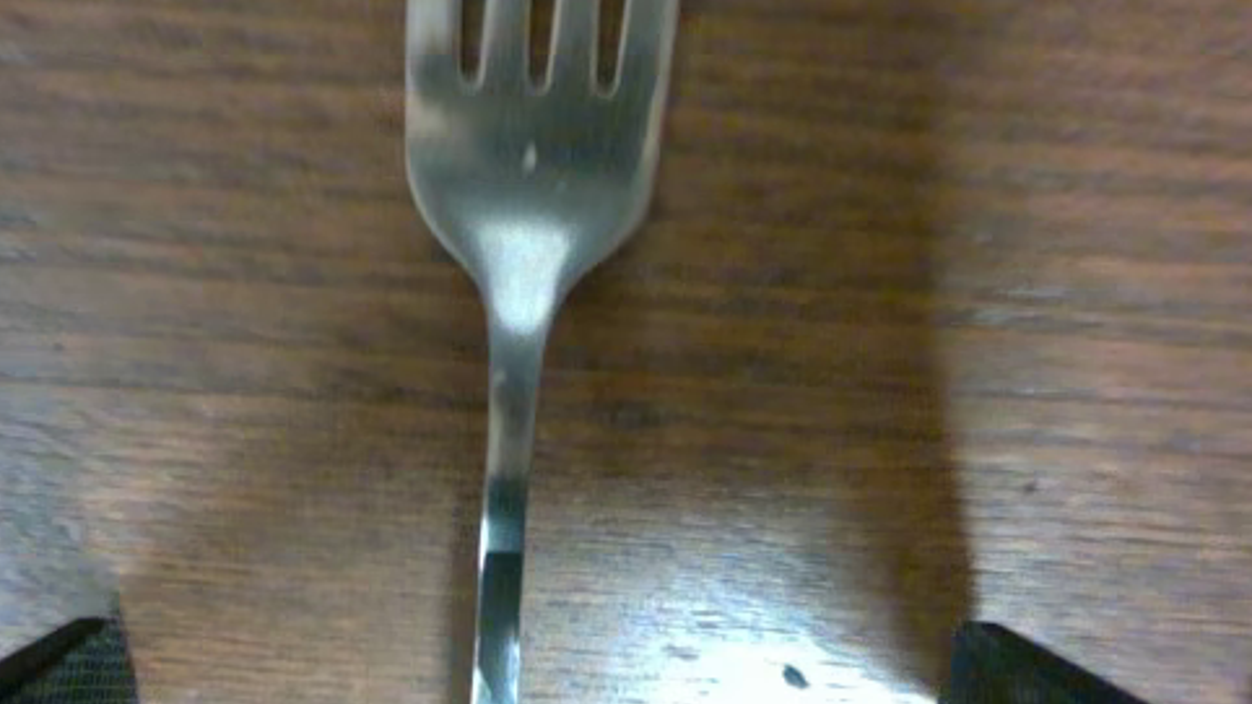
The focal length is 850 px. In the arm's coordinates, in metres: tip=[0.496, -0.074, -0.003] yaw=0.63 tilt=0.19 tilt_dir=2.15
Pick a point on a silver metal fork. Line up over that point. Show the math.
Silver metal fork: at (531, 151)
Where the gripper would land: (525, 659)
Gap right in the picture ≈ 0.000 m
Gap up in the picture ≈ 0.056 m
Picture right, in the arm's axes = (cos(yaw), sin(yaw)) = (cos(0.63), sin(0.63)) = (0.808, 0.589)
Picture up, in the arm's axes = (-sin(yaw), cos(yaw)) = (-0.589, 0.808)
Move = gap right * picture right + gap up * picture up = 0.000 * (0.808, 0.589) + 0.056 * (-0.589, 0.808) = (-0.033, 0.045) m
Target = tip + move = (0.496, -0.074) + (-0.033, 0.045) = (0.463, -0.029) m
Distance to move = sqrt((-0.033)^2 + 0.045^2) = 0.056 m
Lined up before the move (within 0.02 m)? 0.056 >= 0.02, so no
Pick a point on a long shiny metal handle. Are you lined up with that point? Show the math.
Long shiny metal handle: at (515, 341)
Where the gripper would land: (525, 659)
Gap right in the picture ≈ -0.001 m
Gap up in the picture ≈ 0.037 m
Picture right, in the arm's axes = (cos(yaw), sin(yaw)) = (cos(0.63), sin(0.63)) = (0.808, 0.589)
Picture up, in the arm's axes = (-sin(yaw), cos(yaw)) = (-0.589, 0.808)
Move = gap right * picture right + gap up * picture up = -0.001 * (0.808, 0.589) + 0.037 * (-0.589, 0.808) = (-0.023, 0.029) m
Target = tip + move = (0.496, -0.074) + (-0.023, 0.029) = (0.473, -0.045) m
Distance to move = sqrt((-0.023)^2 + 0.029^2) = 0.037 m
Lined up (within 0.02 m)? 0.037 >= 0.02, so no
